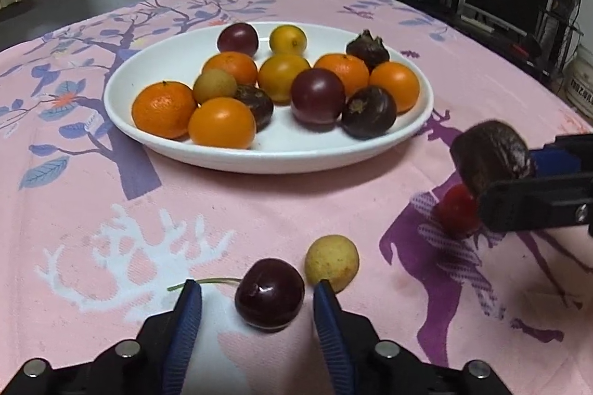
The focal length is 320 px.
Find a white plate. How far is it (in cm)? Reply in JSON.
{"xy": [282, 155], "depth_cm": 14.8}
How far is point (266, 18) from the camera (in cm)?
40.4
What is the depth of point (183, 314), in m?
0.099
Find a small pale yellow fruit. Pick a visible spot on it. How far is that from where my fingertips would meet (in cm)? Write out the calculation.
Where the fingertips would meet: at (255, 293), depth ≈ 13.1 cm
Small pale yellow fruit: at (331, 258), depth ≈ 13.3 cm
Ahead = object depth - fingertip depth = 13.3 - 13.1 = 0.2 cm
Right of the fingertips ≈ 3.2 cm
Down from the fingertips ≈ -1.4 cm
Straight-line distance = sqrt(ahead^2 + right^2 + down^2) = sqrt(0.2^2 + 3.2^2 + (-1.4)^2) = 3.5 cm
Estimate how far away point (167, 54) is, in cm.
28.1
